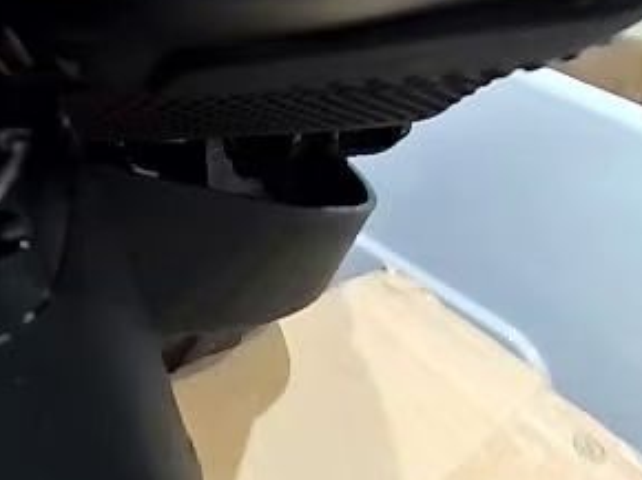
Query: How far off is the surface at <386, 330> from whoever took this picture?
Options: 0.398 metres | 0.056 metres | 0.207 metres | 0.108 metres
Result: 0.207 metres
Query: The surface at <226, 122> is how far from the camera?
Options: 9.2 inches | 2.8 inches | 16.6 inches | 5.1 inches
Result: 2.8 inches
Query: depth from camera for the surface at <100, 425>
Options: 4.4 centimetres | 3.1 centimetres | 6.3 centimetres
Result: 6.3 centimetres
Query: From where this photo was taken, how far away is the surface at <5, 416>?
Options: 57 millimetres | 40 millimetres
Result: 57 millimetres
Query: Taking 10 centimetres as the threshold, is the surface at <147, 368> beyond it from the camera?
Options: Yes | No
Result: No
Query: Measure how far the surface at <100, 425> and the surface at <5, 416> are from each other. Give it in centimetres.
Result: 1.0 centimetres
